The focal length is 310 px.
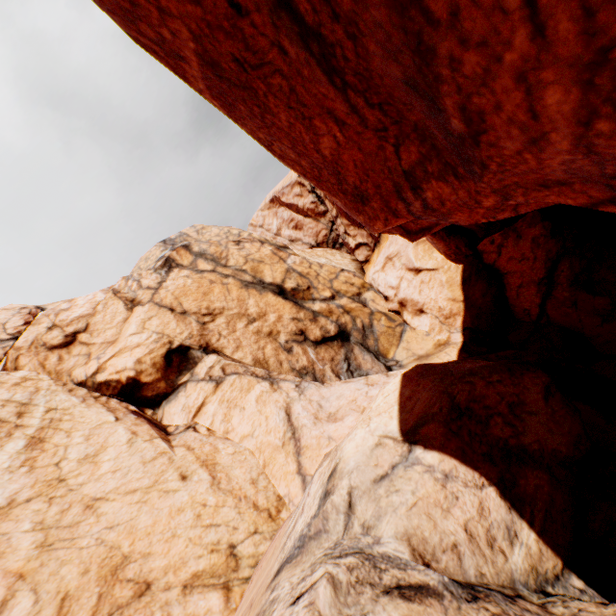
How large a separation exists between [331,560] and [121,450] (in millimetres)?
9827

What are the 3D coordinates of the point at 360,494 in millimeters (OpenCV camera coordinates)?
(849, 3014, 4984)

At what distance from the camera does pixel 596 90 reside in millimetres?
1213

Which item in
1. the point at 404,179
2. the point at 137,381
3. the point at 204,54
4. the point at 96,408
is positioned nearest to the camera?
the point at 204,54

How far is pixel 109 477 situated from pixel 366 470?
927 cm

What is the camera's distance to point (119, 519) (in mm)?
8734

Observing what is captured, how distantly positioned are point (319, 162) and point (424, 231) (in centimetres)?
291

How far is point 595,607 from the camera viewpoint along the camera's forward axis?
3.99 m

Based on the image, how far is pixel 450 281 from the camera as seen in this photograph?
19875mm

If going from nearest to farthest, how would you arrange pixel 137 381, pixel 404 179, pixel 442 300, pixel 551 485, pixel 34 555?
pixel 404 179 < pixel 551 485 < pixel 34 555 < pixel 137 381 < pixel 442 300

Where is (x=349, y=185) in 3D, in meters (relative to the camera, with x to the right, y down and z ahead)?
(0.48, -1.42, 3.56)

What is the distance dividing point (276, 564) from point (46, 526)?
7676mm

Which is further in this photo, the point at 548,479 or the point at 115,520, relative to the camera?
the point at 115,520

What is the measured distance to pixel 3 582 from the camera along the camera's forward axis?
6.94 meters

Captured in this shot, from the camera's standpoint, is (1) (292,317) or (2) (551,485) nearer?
(2) (551,485)

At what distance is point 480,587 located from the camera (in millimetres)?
4008

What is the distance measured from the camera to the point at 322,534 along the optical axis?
485cm

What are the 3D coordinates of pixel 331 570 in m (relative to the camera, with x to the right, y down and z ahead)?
(0.29, 3.27, 3.85)

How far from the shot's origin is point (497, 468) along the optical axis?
5.10 metres

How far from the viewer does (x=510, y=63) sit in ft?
4.32

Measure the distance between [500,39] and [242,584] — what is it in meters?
10.3

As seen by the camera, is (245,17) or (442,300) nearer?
(245,17)

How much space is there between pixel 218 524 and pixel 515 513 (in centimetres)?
759
